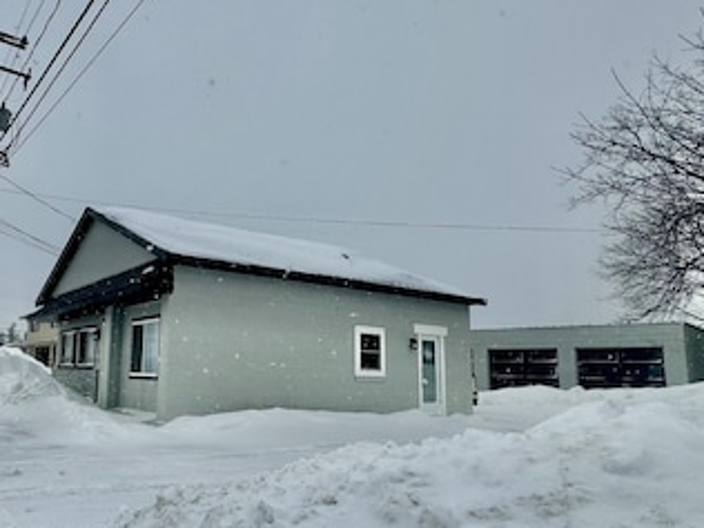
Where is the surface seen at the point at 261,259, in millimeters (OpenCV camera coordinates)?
(-2282, -84, 14666)

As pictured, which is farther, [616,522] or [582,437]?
[582,437]

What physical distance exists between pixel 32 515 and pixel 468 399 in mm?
14694

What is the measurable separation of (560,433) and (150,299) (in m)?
10.6

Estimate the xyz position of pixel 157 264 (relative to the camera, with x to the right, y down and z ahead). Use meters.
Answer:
(-4.23, 0.01, 12.58)

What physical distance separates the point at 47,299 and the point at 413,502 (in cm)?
2024

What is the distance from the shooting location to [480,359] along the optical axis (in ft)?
134

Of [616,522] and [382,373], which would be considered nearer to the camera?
[616,522]

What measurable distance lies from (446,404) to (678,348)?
75.8 ft

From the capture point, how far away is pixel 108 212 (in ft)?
51.3

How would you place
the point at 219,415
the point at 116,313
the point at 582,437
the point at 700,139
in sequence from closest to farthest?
the point at 582,437 < the point at 700,139 < the point at 219,415 < the point at 116,313

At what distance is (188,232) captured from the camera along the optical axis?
635 inches

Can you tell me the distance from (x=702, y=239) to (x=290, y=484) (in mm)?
4819

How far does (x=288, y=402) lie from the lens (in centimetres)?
1410

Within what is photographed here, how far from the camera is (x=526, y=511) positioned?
369cm

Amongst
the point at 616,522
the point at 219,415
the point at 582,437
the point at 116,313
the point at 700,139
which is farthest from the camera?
the point at 116,313

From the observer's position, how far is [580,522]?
3555 millimetres

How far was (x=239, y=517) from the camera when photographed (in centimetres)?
383

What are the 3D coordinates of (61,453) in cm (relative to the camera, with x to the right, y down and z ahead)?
(-451, 294, 868)

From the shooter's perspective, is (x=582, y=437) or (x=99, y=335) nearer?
(x=582, y=437)

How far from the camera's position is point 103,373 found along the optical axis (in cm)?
1514

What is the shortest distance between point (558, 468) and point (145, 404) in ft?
36.6

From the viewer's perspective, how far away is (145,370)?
13784mm
